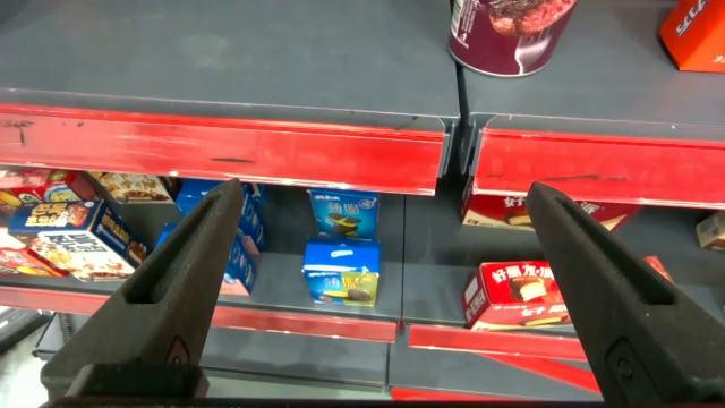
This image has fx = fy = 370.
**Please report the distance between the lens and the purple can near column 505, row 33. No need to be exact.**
approximately 0.21 metres

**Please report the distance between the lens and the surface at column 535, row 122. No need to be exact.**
approximately 0.21 metres

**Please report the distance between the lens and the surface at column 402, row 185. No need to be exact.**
approximately 0.23 metres

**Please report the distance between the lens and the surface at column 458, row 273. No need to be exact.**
approximately 0.59 metres

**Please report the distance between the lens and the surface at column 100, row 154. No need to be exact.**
approximately 0.24 metres

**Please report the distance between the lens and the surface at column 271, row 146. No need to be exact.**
approximately 0.23 metres

